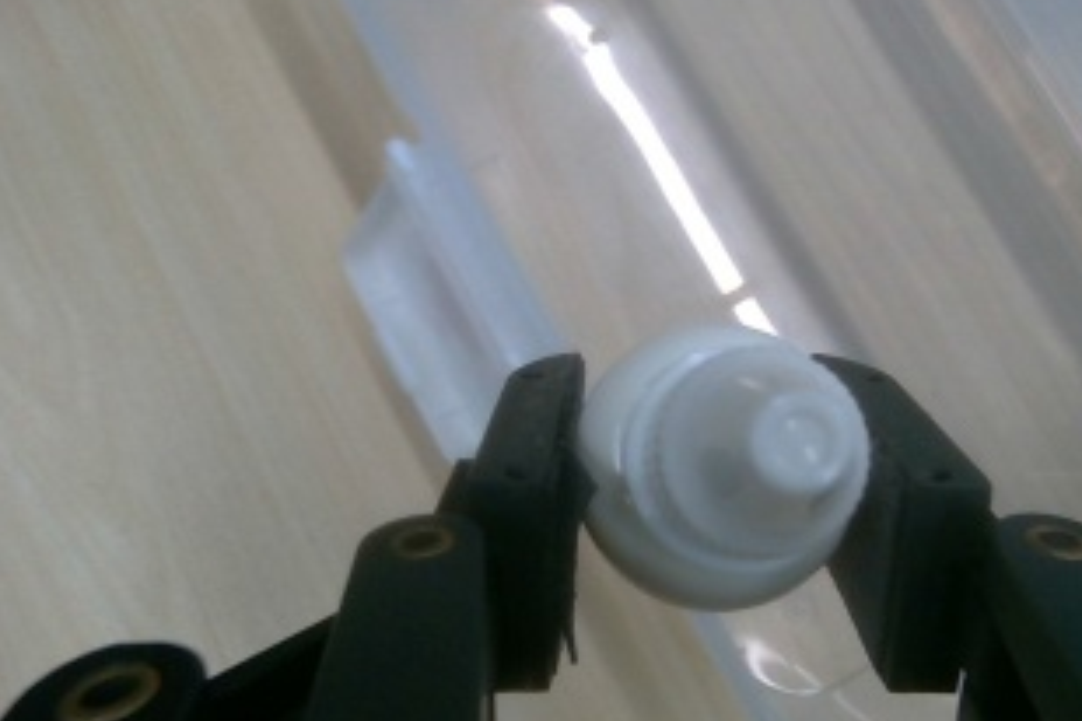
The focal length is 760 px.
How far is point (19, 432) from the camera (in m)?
0.250
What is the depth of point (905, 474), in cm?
7.6
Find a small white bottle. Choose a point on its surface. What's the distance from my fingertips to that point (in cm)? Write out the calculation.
Where the fingertips would meet: pixel (682, 408), depth ~ 11.2 cm
Small white bottle: pixel (723, 439), depth ~ 7.6 cm
Ahead = object depth - fingertip depth = 7.6 - 11.2 = -3.6 cm
Right of the fingertips ~ 0.1 cm
Down from the fingertips ~ 0.1 cm
Straight-line distance = sqrt(ahead**2 + right**2 + down**2) = sqrt((-3.6)**2 + 0.1**2 + 0.1**2) = 3.6 cm
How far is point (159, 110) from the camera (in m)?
0.266
